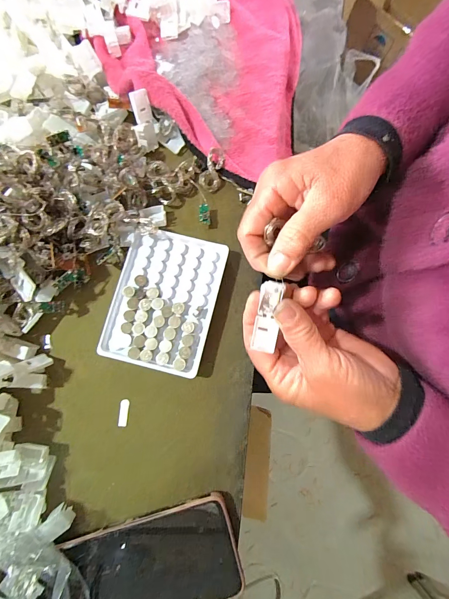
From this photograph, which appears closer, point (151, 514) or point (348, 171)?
point (348, 171)

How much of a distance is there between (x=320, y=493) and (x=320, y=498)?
0.013 meters

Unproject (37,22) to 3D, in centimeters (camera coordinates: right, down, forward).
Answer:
(-18.6, -27.5, 29.0)

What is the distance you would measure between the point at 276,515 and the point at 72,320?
95.0 centimetres

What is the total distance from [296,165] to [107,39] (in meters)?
0.266

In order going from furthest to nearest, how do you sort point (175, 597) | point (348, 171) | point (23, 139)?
point (23, 139)
point (175, 597)
point (348, 171)

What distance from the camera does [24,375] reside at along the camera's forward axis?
0.844 ft

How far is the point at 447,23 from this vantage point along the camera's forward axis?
0.730 ft

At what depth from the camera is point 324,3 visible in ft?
4.172

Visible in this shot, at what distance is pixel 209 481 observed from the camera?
265mm

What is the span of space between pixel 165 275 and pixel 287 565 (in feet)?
3.428

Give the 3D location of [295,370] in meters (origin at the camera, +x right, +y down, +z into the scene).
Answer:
(0.057, 0.056, 0.233)

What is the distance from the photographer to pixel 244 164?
31.7cm

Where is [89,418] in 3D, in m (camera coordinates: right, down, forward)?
(-0.128, 0.113, 0.277)

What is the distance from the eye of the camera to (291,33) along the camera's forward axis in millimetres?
366

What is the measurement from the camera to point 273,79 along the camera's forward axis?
340 millimetres

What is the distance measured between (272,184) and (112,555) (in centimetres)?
34.8

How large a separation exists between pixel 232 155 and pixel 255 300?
182mm

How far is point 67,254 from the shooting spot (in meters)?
0.276

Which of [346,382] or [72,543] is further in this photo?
[72,543]

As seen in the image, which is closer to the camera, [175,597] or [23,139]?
[175,597]

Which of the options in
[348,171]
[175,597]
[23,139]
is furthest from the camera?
[23,139]

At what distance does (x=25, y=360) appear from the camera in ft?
0.878
